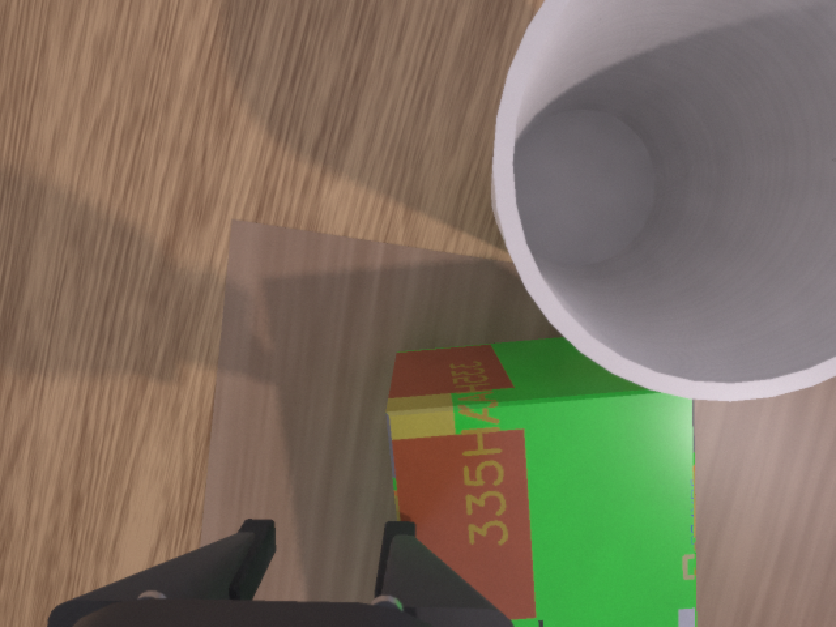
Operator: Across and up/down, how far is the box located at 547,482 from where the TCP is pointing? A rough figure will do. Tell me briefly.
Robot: Go 50mm to the right and 13mm up.
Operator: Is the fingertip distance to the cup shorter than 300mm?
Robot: yes
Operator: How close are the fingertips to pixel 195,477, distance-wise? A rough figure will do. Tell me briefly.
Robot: Approximately 86mm.
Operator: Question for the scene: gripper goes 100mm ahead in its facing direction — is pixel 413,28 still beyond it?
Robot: no
